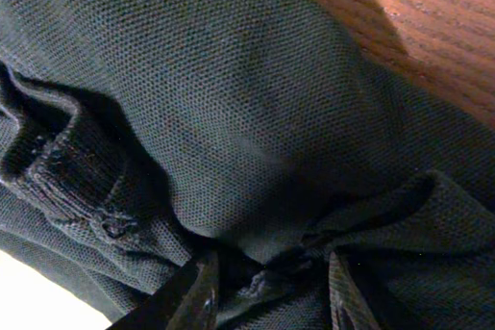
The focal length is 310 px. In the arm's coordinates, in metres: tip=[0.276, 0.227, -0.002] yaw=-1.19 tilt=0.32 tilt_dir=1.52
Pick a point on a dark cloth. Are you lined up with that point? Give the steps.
Dark cloth: pixel (193, 127)
Where the gripper would land: (276, 269)
Offset right in the image ≈ -0.022 m
Offset up in the image ≈ 0.043 m
Image right, in the arm's axes = (cos(yaw), sin(yaw)) = (cos(-1.19), sin(-1.19)) = (0.372, -0.928)
Image up, in the arm's axes = (-sin(yaw), cos(yaw)) = (0.928, 0.372)
Move = offset right · image right + offset up · image up = -0.022 · (0.372, -0.928) + 0.043 · (0.928, 0.372) = (0.032, 0.036) m
Goal = tip + move = (0.276, 0.227) + (0.032, 0.036) = (0.308, 0.263) m
Distance to move = √(0.032² + 0.036²) = 0.048 m
Lined up (within 0.02 m)? 0.048 ≥ 0.02, so no
